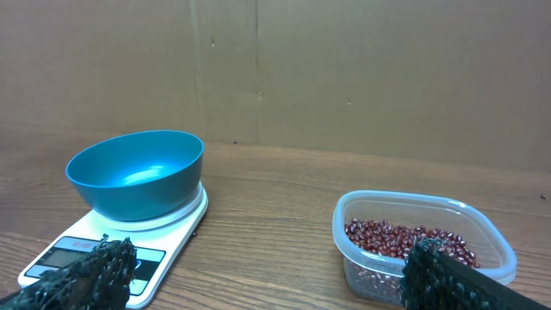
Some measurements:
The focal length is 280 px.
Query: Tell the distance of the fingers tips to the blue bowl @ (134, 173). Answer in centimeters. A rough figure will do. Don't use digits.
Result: Forty centimetres
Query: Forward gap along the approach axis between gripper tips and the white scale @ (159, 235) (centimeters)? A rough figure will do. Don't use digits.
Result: Twenty centimetres
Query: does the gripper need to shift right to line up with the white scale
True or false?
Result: False
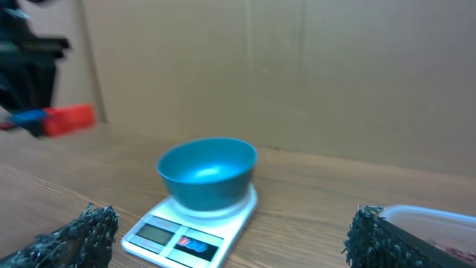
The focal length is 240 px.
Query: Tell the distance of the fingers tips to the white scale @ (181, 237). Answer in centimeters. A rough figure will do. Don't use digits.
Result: Twenty-nine centimetres
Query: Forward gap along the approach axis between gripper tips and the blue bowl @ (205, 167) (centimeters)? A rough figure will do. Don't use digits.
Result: Thirty-four centimetres
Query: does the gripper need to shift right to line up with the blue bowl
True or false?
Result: False
